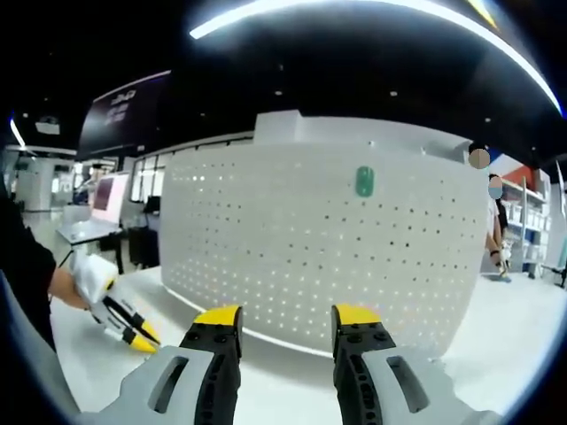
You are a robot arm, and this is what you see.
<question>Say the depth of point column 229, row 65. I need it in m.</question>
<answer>1.804 m</answer>
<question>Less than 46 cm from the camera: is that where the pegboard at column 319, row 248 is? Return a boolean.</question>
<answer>true</answer>
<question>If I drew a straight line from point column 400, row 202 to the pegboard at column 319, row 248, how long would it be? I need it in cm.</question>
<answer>14.1 cm</answer>
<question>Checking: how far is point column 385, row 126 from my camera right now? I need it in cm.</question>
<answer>228.6 cm</answer>
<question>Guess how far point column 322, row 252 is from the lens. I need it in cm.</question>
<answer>27.8 cm</answer>
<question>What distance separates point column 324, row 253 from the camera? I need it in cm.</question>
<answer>27.7 cm</answer>
